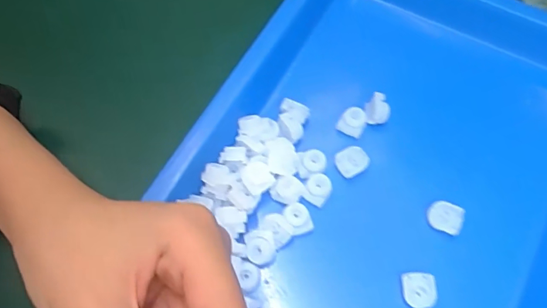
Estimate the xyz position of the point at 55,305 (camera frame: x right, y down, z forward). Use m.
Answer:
(-0.077, 0.054, 0.161)

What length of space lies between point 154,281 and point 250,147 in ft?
0.371

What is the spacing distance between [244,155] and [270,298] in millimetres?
83

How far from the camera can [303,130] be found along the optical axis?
0.292 meters

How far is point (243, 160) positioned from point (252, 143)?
0.041ft

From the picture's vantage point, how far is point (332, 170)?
0.283 meters

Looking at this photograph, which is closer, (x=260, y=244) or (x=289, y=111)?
(x=260, y=244)

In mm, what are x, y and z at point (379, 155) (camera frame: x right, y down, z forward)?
(68, 1, 297)

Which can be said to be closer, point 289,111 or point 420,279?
point 420,279

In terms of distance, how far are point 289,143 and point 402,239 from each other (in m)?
0.089

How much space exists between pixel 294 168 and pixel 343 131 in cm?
4.5

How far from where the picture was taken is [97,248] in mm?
164

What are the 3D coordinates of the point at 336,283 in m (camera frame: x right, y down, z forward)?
(0.037, 0.075, 0.268)

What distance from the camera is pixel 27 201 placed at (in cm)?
18.9

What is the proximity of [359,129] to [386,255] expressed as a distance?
79mm

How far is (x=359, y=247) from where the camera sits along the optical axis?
275 millimetres

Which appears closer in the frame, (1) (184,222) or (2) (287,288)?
(1) (184,222)

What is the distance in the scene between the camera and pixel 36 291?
167mm

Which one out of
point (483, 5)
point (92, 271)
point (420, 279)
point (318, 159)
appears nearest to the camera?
point (92, 271)

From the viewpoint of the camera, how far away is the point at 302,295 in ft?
0.855

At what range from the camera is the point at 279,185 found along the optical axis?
270 mm

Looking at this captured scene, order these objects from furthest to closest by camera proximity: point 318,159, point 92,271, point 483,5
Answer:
1. point 483,5
2. point 318,159
3. point 92,271

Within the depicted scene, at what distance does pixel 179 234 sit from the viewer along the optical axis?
0.529 ft
